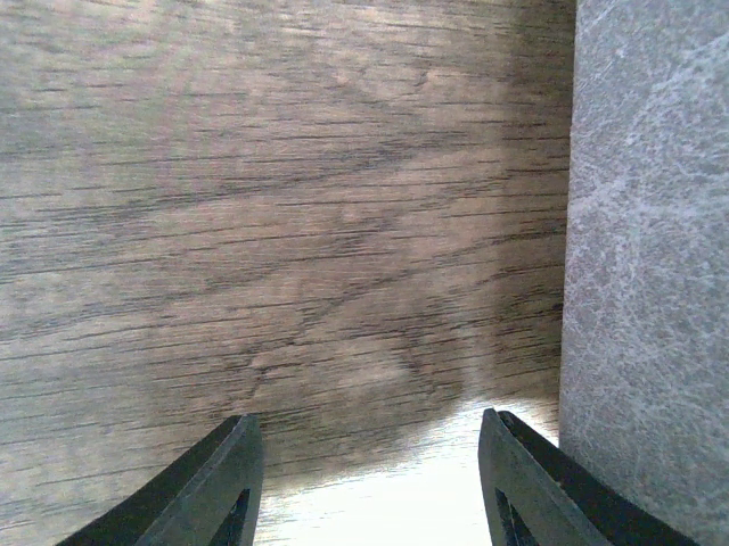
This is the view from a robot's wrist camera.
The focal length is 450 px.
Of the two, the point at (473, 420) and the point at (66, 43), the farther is the point at (473, 420).
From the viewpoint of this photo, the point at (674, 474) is 6 cm away.
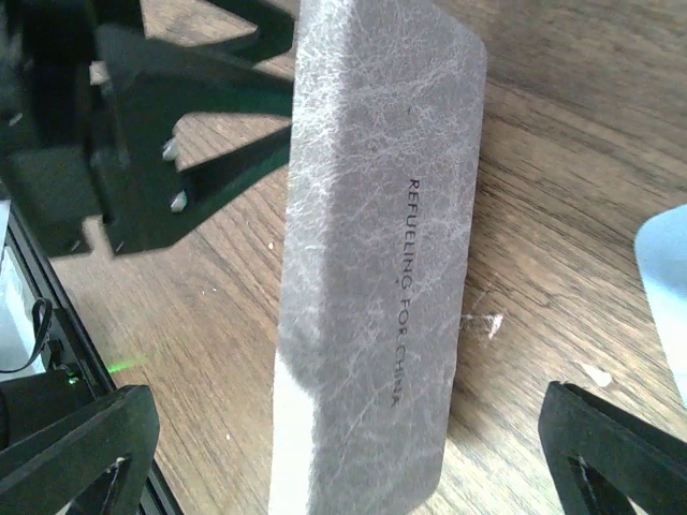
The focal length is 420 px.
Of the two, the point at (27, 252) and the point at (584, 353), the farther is the point at (27, 252).
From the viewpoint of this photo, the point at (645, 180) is 13 cm away.
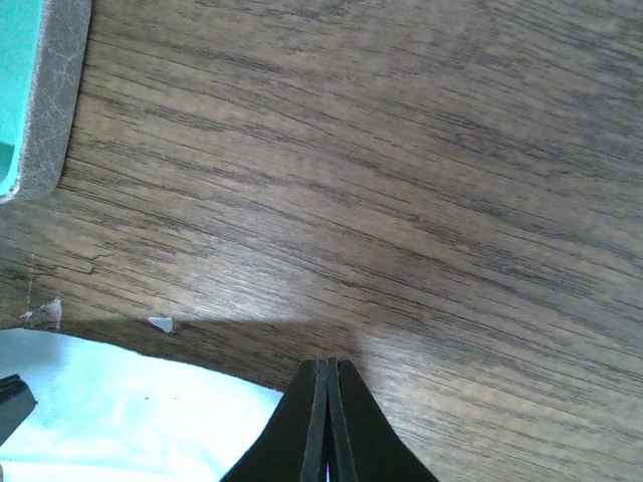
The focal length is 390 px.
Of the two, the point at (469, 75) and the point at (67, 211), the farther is the point at (67, 211).
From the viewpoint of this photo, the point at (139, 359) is 13 cm away.
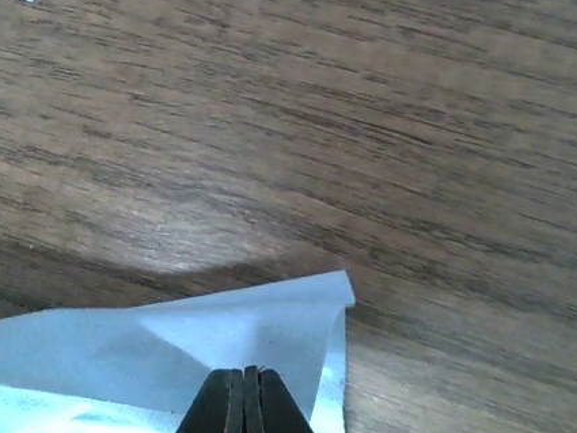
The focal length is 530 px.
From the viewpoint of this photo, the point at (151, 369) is 11 cm away.
